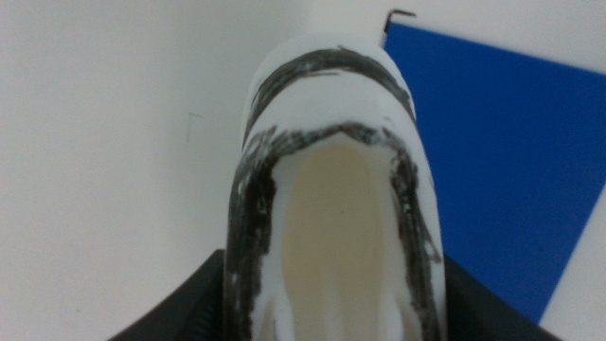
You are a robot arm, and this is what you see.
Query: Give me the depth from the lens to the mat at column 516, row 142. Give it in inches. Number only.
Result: 6.6
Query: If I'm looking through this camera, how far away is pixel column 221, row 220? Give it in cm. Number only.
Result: 21.6
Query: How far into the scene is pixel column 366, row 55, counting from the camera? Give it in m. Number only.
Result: 0.174
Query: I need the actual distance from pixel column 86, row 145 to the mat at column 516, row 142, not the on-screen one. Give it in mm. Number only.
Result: 204
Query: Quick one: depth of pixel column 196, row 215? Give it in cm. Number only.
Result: 21.9
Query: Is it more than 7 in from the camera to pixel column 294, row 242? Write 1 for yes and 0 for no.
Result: 0
